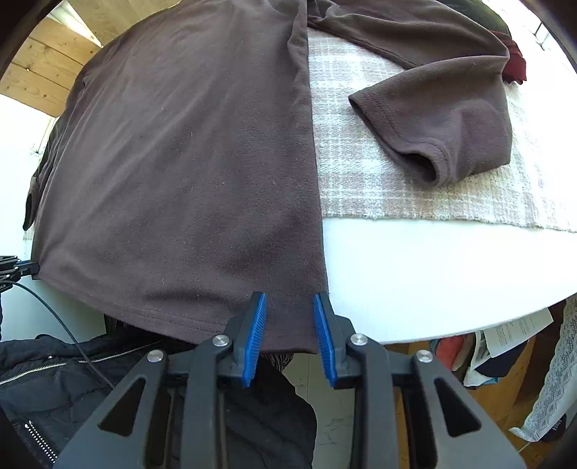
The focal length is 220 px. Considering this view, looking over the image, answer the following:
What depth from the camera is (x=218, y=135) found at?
0.484 ft

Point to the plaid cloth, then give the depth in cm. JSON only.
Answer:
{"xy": [396, 180], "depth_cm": 13.2}

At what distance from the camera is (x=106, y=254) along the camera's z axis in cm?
14.4

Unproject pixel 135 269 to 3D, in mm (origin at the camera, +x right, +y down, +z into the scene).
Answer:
(-117, 22, 139)

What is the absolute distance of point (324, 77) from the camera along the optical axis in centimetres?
15.0

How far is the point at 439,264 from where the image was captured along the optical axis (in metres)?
0.120

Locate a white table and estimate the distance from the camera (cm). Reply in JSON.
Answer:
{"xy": [432, 274], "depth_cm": 12.0}

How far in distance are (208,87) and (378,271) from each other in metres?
0.203

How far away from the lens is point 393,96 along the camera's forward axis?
0.130m

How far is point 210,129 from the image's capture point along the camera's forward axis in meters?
0.149

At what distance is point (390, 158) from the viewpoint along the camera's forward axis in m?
0.134

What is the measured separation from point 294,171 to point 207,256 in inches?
2.97

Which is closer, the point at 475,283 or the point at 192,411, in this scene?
the point at 192,411

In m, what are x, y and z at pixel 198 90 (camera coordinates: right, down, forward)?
(-0.083, -0.137, 0.158)

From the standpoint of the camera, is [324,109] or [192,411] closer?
[192,411]

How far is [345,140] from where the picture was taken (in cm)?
14.1

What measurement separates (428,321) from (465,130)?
0.146 m

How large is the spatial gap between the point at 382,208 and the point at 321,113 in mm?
84

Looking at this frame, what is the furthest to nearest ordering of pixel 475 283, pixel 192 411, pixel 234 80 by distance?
pixel 234 80, pixel 475 283, pixel 192 411
